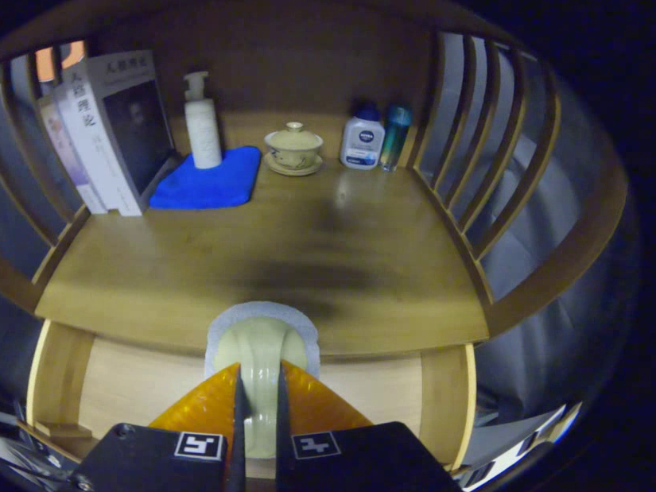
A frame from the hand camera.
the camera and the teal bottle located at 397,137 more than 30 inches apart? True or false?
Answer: False
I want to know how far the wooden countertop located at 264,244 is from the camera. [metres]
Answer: Roughly 0.270 metres.
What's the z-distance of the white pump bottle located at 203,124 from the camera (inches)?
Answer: It's about 11.7 inches away.
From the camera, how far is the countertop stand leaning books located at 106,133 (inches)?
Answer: The camera is 6.6 inches from the countertop stand leaning books located at 106,133.
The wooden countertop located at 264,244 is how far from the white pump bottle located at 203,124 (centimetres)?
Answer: Estimated: 22.8 centimetres.
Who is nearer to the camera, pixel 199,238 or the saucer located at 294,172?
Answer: It's pixel 199,238.
